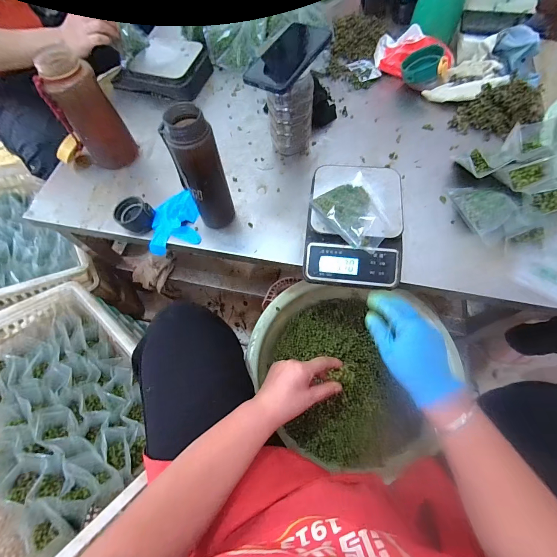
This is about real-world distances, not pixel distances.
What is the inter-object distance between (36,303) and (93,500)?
1.332ft

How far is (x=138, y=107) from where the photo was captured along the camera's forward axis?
0.701 m

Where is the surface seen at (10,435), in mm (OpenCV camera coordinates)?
(-466, 274, 502)

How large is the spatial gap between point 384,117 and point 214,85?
1.377 ft

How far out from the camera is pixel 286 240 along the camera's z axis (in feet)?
1.689

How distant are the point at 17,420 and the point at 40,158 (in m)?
0.555

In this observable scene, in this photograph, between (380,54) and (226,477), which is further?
(380,54)

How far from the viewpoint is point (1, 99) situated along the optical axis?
696 mm

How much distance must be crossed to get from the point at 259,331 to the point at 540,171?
56.2 centimetres

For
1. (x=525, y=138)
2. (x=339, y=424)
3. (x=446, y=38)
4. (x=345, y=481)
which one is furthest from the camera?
(x=446, y=38)

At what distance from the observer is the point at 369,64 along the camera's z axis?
68.1 centimetres

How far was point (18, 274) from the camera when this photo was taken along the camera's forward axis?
706mm

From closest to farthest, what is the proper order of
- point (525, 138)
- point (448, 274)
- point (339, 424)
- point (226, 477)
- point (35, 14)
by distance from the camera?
point (226, 477), point (448, 274), point (339, 424), point (525, 138), point (35, 14)

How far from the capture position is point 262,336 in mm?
566

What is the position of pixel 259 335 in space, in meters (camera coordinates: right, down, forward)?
(-0.037, 0.112, 0.567)

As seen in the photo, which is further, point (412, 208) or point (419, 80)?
point (419, 80)

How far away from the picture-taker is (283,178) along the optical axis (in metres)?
0.574

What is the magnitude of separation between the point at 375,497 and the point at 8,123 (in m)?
1.045

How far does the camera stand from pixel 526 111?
0.570m

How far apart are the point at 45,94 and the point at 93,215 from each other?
7.88 inches

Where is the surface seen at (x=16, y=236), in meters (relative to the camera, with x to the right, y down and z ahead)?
(-0.677, -0.109, 0.746)

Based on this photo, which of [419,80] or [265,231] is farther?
[419,80]

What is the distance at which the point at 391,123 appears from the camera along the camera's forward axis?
24.61 inches
